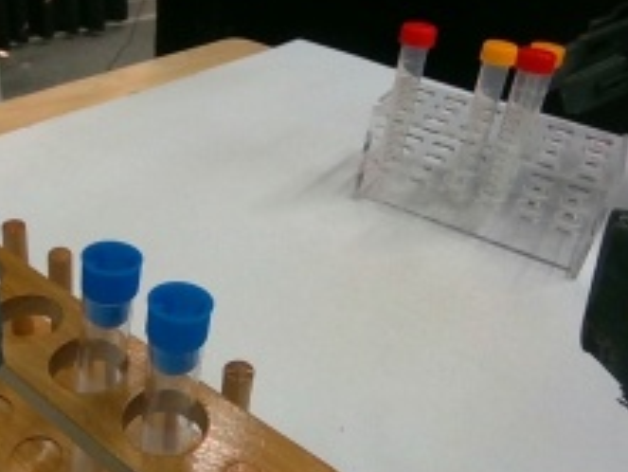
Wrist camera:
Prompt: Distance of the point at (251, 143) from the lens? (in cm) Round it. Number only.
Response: 51

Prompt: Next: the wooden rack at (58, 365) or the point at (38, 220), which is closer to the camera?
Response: wooden rack at (58, 365)

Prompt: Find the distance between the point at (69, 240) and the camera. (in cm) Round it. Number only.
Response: 36

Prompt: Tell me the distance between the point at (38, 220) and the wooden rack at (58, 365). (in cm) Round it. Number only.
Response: 22

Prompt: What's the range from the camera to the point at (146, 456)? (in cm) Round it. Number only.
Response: 15

